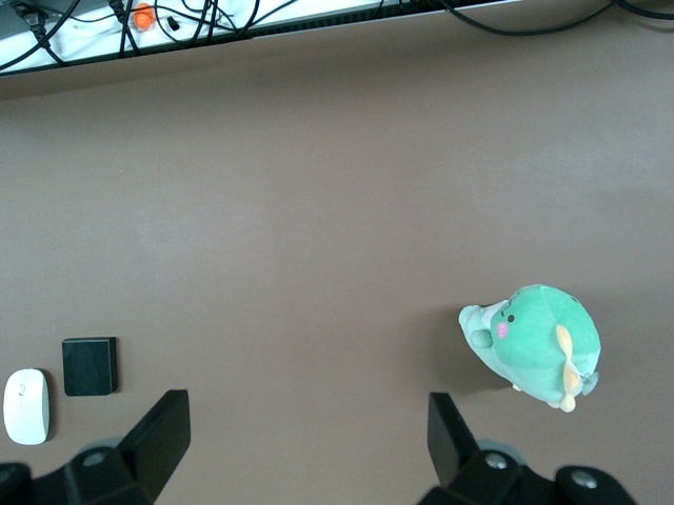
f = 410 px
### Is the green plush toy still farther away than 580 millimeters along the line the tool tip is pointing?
no

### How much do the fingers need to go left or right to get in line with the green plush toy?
right 213 millimeters

